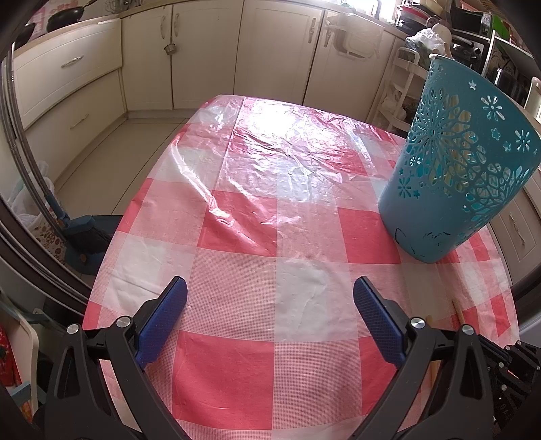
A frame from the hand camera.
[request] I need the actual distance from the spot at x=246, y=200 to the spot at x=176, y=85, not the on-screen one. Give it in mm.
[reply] 1145 mm
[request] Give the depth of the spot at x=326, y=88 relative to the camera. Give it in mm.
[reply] 872 mm
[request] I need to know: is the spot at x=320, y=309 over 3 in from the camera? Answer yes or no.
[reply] yes
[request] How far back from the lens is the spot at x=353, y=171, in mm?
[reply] 222 mm
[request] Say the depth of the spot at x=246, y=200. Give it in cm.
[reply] 16.9 cm
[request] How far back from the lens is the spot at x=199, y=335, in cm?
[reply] 9.9 cm
